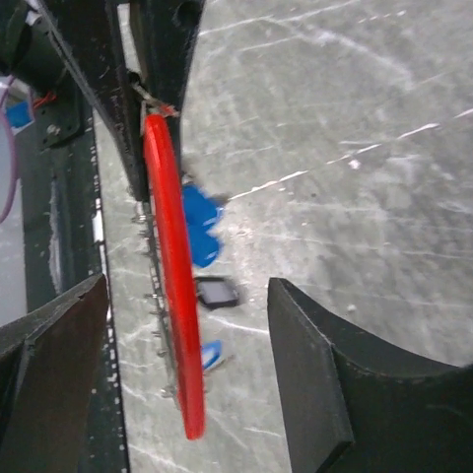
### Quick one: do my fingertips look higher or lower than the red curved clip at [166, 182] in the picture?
lower

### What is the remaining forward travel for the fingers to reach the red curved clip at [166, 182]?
0.013 m

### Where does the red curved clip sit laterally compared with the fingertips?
left: 0.006 m

